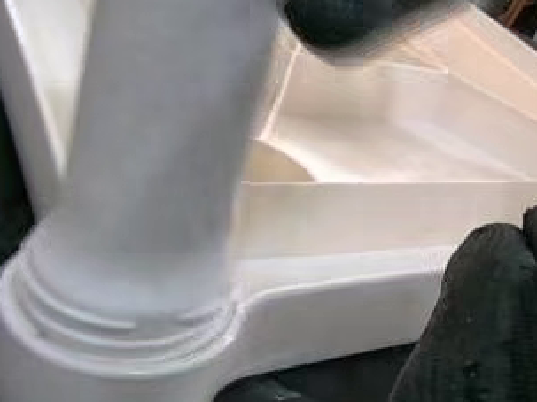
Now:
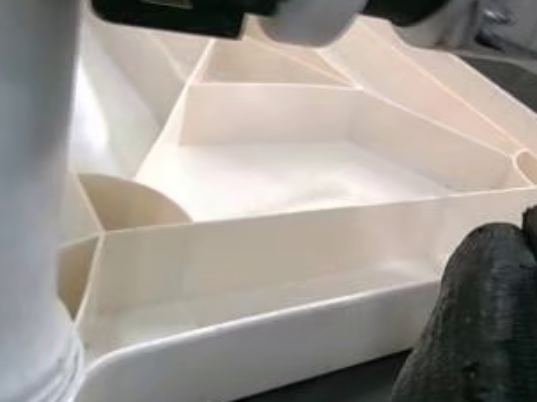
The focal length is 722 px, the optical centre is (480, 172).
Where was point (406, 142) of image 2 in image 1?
[492, 129]
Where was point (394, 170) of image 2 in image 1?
[478, 155]
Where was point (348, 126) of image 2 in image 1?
[435, 109]
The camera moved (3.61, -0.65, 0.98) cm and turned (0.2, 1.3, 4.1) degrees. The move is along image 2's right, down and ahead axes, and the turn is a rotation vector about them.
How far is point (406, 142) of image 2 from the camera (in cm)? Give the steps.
Same point in image 1: (492, 129)
Lens distortion: small
Corrected for the turn = (492, 129) rotated by (-0.2, -1.3, -4.1) degrees = (473, 131)
Shift in x = 473 - 406 = 67 px
Pixels from centre = 473 - 480 = -7 px
Depth = (focal length * move right - pixels from centre * move ahead) / shift = (722 * 3.61 - (-7) * 0.98) / 67 = (2606.42 - (-6.86)) / 67 = 2613.28 / 67 = 39.0 cm
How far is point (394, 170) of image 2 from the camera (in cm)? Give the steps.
Same point in image 1: (478, 155)
Lens distortion: small
Corrected for the turn = (478, 155) rotated by (-0.2, -1.3, -4.1) degrees = (461, 158)
Shift in x = 461 - 394 = 67 px
Pixels from centre = 461 - 480 = -19 px
Depth = (focal length * move right - pixels from centre * move ahead) / shift = (722 * 3.61 - (-19) * 0.98) / 67 = (2606.42 - (-18.62)) / 67 = 2625.04 / 67 = 39.2 cm
